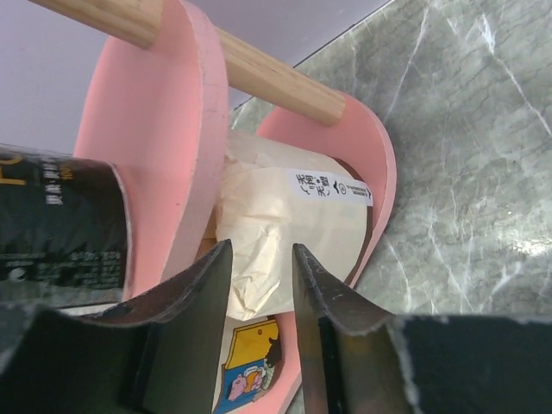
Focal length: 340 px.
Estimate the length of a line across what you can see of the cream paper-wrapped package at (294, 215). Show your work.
True span ≈ 11.4 cm
Endpoints: (276, 313), (306, 151)
Span in pixels = √((306 - 276)² + (313 - 151)²) = 165 px
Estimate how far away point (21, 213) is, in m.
0.143
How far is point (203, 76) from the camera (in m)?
0.144
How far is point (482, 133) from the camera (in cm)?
23.9
